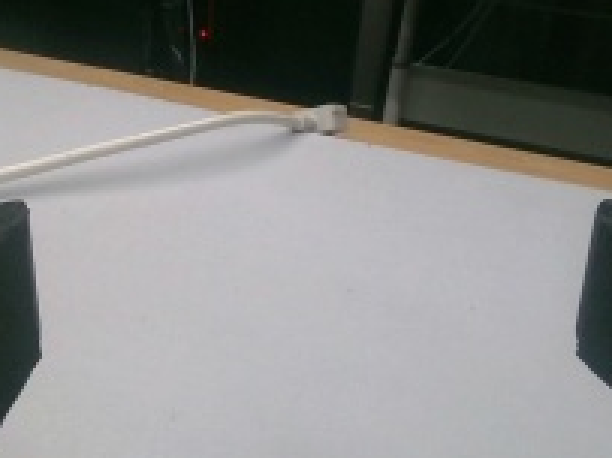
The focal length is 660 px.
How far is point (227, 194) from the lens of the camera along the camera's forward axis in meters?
0.328

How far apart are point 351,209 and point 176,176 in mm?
92

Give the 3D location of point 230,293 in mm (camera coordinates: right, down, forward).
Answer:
(-30, 25, 254)

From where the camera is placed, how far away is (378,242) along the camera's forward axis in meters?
0.305

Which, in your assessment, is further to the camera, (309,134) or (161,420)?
(309,134)

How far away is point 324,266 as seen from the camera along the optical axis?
0.921ft

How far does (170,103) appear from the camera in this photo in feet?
1.460

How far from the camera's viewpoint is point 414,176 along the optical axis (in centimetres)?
37.8

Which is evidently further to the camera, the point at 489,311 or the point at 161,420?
the point at 489,311

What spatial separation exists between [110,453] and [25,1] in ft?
5.343

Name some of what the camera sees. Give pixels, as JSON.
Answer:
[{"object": "cord", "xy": [85, 158]}]

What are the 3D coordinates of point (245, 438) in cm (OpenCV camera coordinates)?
(-1.8, 6.0, 19.2)

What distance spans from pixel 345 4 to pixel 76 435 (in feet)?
6.789

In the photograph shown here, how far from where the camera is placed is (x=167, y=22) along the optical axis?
2049 mm

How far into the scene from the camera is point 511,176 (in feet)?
1.300

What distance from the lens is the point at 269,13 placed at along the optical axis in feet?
7.203

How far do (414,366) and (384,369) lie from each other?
11 millimetres

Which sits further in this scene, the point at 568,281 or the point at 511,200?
the point at 511,200
